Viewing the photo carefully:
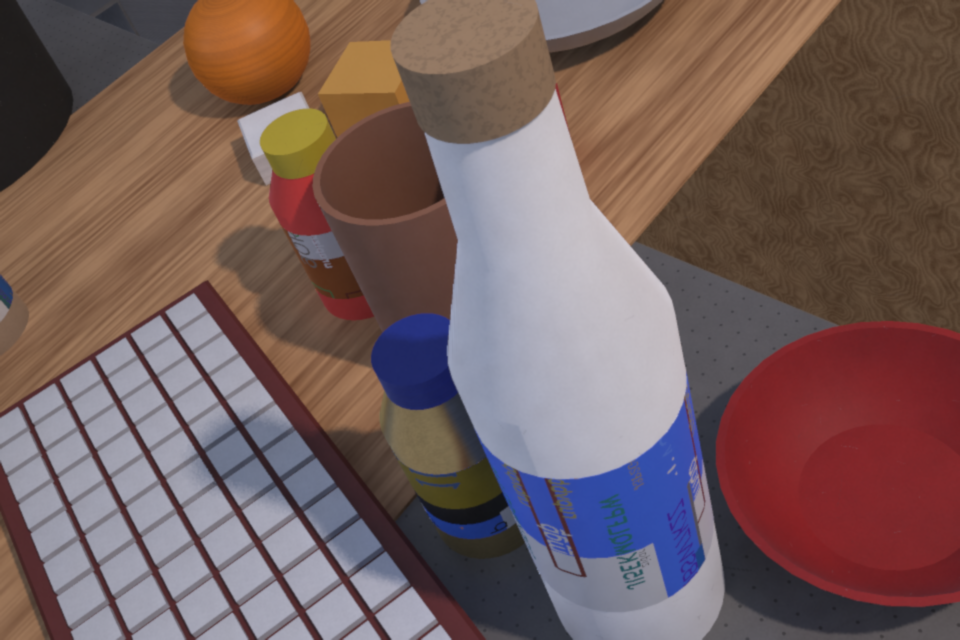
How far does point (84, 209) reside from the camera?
2.015ft

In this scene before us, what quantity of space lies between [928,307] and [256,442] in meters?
0.698

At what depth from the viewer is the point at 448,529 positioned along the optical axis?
38.4 centimetres

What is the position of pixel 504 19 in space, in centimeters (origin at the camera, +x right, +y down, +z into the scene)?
(0.5, -5.8, 20.5)

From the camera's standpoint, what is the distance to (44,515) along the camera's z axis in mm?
440

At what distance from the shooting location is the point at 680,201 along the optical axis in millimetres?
1077

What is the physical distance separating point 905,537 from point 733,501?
0.060m

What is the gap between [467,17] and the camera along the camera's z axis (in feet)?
0.685

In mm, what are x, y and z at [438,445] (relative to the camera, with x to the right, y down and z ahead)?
(-14, 41, 344)

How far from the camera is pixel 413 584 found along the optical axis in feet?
1.236

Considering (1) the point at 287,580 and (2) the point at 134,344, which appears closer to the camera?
(1) the point at 287,580

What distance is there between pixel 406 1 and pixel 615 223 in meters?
0.267

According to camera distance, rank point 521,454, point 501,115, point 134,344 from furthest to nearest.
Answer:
point 134,344, point 521,454, point 501,115

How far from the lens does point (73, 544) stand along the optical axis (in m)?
0.426

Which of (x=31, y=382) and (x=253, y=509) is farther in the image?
(x=31, y=382)

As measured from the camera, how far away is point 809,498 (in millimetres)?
372

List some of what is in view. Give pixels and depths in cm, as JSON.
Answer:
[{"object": "bottle", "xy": [561, 337], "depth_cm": 24.2}]

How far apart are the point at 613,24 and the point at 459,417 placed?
28.6cm
